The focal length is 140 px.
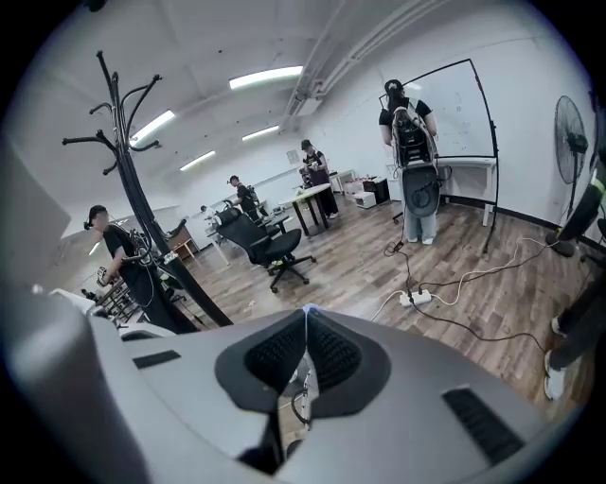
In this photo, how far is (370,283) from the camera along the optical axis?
1.192 meters

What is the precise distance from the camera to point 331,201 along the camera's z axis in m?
2.859

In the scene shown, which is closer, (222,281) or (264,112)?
(222,281)

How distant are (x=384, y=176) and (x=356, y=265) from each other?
2418 mm

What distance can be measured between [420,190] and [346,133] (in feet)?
10.308

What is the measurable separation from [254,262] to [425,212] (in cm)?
177.9

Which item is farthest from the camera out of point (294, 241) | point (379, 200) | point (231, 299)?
point (379, 200)

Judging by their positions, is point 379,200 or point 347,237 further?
point 379,200

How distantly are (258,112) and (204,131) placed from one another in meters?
1.673

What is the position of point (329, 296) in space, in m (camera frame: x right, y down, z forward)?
(0.197, 0.496, 1.250)

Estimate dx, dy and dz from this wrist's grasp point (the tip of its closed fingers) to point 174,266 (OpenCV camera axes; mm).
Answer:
(-408, 23, 245)

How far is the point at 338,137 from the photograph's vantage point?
3.416 metres

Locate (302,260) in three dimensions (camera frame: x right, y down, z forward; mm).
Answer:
(-60, 233, 1782)

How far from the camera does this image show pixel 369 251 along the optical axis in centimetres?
157.3

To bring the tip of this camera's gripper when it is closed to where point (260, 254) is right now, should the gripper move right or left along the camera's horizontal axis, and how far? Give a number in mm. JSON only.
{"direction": "left", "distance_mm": 469}

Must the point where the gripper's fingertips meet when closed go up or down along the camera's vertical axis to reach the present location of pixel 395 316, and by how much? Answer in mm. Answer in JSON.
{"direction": "down", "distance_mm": 467}

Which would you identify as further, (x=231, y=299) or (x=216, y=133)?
(x=216, y=133)

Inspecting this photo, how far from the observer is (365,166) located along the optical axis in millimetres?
3123

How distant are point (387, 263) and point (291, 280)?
1.080 meters

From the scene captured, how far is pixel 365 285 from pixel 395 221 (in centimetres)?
122.3

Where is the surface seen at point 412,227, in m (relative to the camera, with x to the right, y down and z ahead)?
(1.113, -0.155, 1.321)

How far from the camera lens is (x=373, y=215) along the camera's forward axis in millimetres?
2411

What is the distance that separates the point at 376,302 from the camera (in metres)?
1.008

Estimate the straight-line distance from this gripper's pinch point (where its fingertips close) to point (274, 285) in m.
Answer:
1.684

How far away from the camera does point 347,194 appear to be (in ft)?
12.151

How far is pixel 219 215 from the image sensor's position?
1506mm

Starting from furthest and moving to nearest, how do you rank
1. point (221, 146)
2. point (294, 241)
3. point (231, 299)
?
1. point (221, 146)
2. point (231, 299)
3. point (294, 241)
